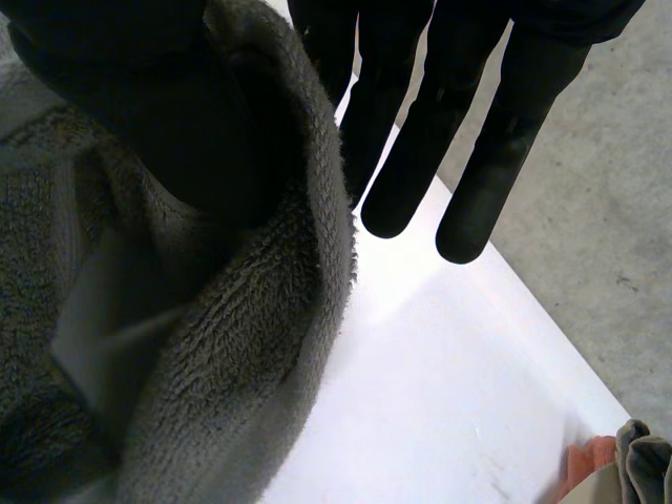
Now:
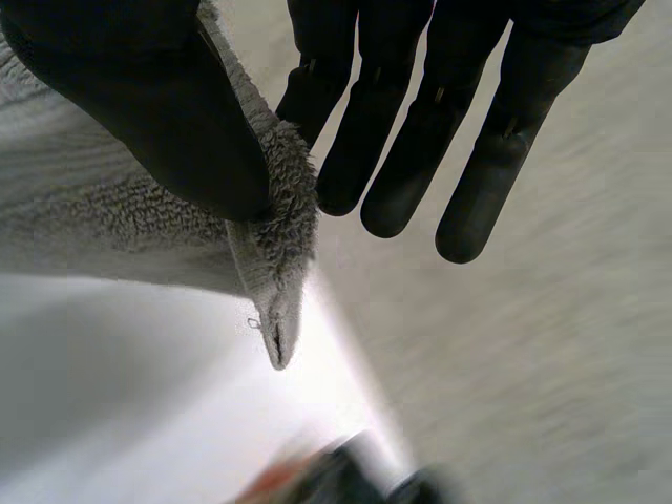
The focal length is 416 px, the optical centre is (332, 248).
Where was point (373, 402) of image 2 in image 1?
[604, 393]
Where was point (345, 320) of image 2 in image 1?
[553, 314]
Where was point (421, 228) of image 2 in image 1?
[628, 207]
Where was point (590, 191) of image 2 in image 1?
out of view
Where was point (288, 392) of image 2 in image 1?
[545, 382]
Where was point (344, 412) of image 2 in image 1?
[589, 401]
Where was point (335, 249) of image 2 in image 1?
[530, 245]
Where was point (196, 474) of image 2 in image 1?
[521, 454]
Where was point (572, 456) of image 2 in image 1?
out of view
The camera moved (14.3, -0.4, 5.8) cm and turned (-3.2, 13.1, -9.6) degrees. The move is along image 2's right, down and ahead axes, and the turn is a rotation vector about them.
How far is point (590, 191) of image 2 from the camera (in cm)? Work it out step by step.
Match in image 1: out of view, so can't triangulate
Estimated depth ≈ 46.9 cm
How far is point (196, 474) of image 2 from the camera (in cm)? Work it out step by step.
Match in image 1: (521, 454)
Lens distortion: small
Without the rotation = (521, 454) rotated by (3.2, -13.1, 9.6) degrees = (382, 433)
Shift in x = 382 − 196 = 186 px
Pixels from centre = 382 − 332 = 50 px
Depth = (focal length × move right − pixels from centre × move ahead) ÷ shift = (416 × 14.3 − 50 × 5.8) ÷ 186 = (5948.8 − 290) ÷ 186 = 5658.8 ÷ 186 = 30.4 cm
